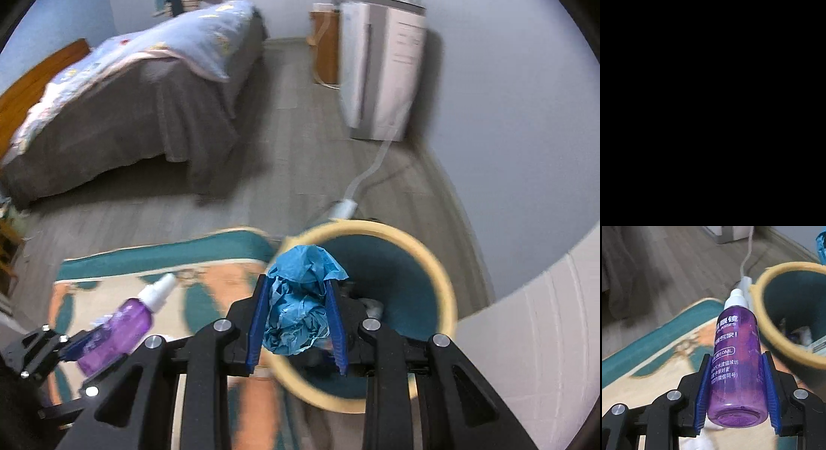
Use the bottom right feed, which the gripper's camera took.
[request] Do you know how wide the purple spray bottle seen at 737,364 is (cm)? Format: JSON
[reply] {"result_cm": 2.9}
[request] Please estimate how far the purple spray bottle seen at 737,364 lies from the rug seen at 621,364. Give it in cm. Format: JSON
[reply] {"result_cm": 25.6}
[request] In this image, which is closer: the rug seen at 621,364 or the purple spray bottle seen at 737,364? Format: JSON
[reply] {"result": "purple spray bottle"}
